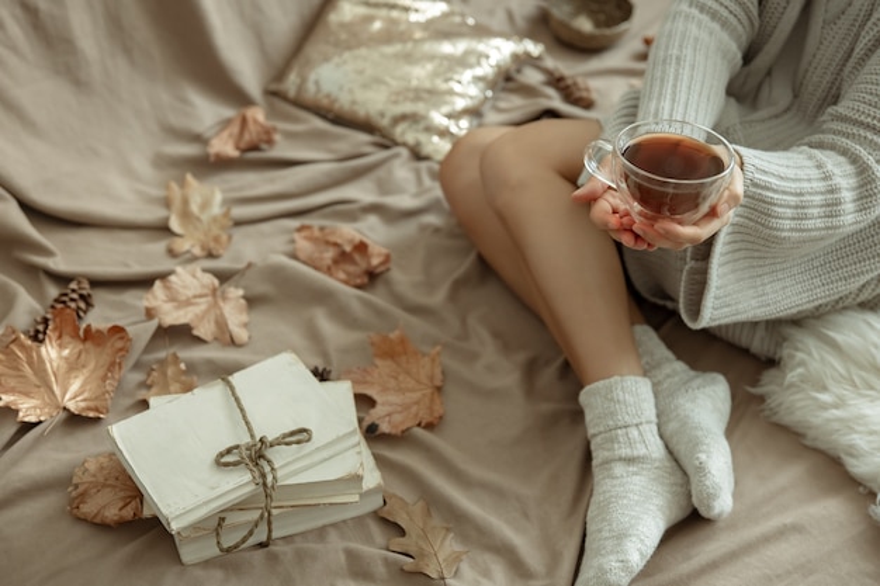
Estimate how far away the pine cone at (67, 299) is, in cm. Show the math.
Edge pixels: (31, 340), (89, 282)
True span ≈ 11.7 cm
Apparent span = √((89 − 31)² + (340 − 282)²) = 82 px
Focal length ≈ 920 px
Depth = focal length × true span ÷ apparent span = 920 × 11.7 ÷ 82 = 131.3 cm
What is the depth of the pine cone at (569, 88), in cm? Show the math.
Edge pixels: (553, 72), (590, 109)
True span ≈ 10.0 cm
Apparent span = √((590 − 553)² + (109 − 72)²) = 52 px
Depth = focal length × true span ÷ apparent span = 920 × 10.0 ÷ 52 = 176.9 cm
